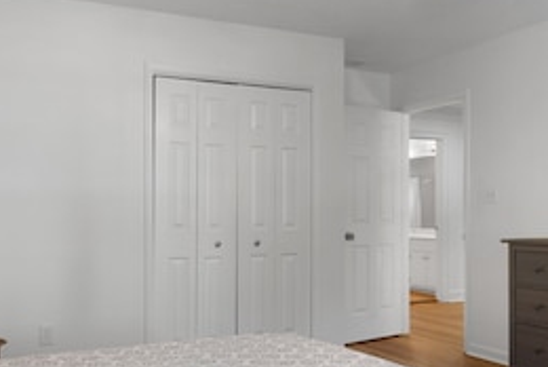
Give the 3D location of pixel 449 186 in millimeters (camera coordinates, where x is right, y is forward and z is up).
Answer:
(2256, 7428, -68)

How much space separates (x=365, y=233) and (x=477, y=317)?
1.09m

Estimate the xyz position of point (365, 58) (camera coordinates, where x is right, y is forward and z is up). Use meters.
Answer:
(0.75, 4.84, 1.04)

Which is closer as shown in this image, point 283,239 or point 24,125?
point 24,125

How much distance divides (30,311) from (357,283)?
8.71 ft

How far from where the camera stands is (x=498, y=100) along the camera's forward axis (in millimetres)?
4310

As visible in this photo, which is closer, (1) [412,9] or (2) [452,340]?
(1) [412,9]

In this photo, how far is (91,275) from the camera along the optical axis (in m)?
3.38

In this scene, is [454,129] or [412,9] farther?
[454,129]

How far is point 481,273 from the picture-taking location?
14.4 feet

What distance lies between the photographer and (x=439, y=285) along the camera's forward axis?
24.1ft

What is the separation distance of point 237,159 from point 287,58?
86 centimetres

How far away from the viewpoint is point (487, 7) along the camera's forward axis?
3.70m

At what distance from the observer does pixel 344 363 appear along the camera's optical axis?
72.8 inches

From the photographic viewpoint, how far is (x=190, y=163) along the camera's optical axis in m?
3.79

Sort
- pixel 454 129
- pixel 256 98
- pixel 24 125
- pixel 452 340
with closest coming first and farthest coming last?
1. pixel 24 125
2. pixel 256 98
3. pixel 452 340
4. pixel 454 129

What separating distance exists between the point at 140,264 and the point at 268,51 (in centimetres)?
180

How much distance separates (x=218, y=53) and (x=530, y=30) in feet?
7.18

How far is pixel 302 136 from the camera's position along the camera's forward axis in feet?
13.9

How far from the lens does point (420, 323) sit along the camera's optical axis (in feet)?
18.7

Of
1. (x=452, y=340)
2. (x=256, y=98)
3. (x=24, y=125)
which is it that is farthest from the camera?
(x=452, y=340)

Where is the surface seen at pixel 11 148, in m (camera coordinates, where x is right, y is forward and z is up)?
(-1.57, 3.20, 0.20)

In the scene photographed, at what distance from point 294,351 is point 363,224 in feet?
9.47
